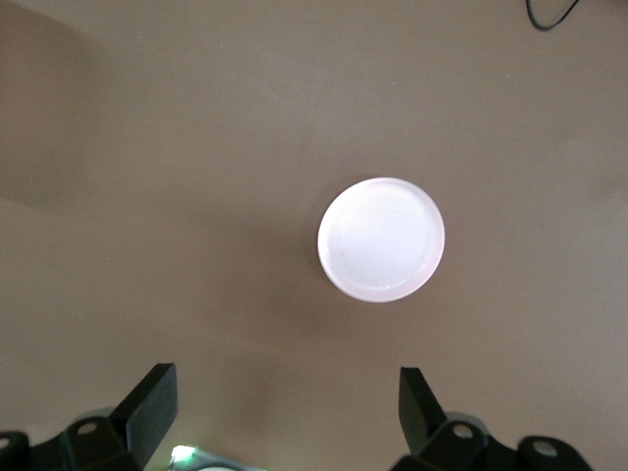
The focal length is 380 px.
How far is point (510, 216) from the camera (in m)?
0.57
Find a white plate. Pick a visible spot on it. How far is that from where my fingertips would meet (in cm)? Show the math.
Where the fingertips would meet: pixel (291, 375), depth ≈ 16.4 cm
White plate: pixel (383, 230), depth ≈ 56.3 cm
Forward = object depth - fingertip depth = 56.3 - 16.4 = 39.9 cm
Right of the fingertips ≈ 10.9 cm
Down from the fingertips ≈ -7.0 cm
Total distance = √(forward² + right² + down²) = √(39.9² + 10.9² + (-7.0)²) = 42.0 cm
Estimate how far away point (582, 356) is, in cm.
61.6
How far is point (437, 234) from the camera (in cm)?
55.8
